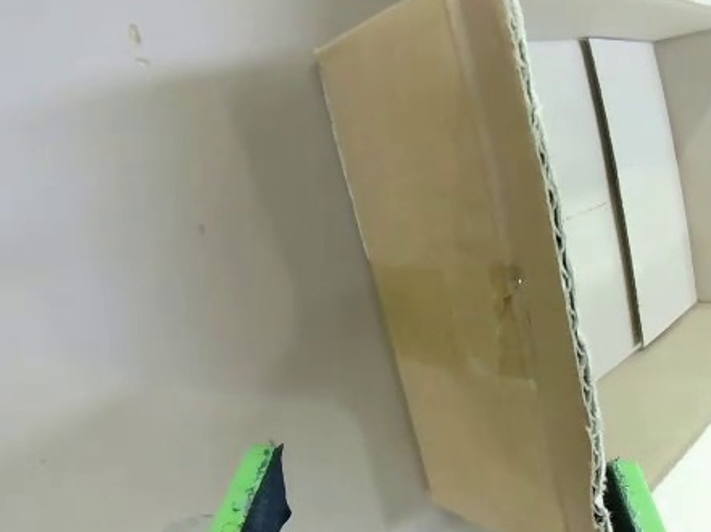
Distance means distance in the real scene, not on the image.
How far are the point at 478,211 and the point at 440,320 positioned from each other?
0.063m

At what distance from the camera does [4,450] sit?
20.3cm

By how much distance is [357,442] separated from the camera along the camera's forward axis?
0.963 feet

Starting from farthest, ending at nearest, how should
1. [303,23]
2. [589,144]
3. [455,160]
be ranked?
[589,144], [303,23], [455,160]

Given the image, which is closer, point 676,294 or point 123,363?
point 123,363

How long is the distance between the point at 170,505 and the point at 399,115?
0.645ft

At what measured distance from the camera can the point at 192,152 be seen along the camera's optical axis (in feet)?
0.821

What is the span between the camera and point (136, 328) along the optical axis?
0.236m

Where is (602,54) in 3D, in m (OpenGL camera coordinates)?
(0.179, 0.162, -0.390)

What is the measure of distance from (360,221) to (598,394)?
0.218 metres

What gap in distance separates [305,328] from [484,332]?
92mm

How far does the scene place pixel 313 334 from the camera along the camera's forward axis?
0.924ft

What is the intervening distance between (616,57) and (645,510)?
0.389 m

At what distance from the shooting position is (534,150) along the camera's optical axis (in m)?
0.149

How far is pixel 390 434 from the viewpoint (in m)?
0.305

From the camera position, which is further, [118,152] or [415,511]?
[415,511]

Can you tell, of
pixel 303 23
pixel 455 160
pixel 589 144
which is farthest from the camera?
pixel 589 144

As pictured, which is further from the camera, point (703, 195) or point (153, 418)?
point (703, 195)

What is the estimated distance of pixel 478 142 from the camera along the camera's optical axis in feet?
0.644

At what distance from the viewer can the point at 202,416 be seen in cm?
25.1

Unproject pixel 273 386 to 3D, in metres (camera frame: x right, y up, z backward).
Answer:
(-0.039, -0.056, -0.270)

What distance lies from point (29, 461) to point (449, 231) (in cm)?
19.7

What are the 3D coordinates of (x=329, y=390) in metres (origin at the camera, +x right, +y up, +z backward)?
(-0.013, -0.062, -0.285)
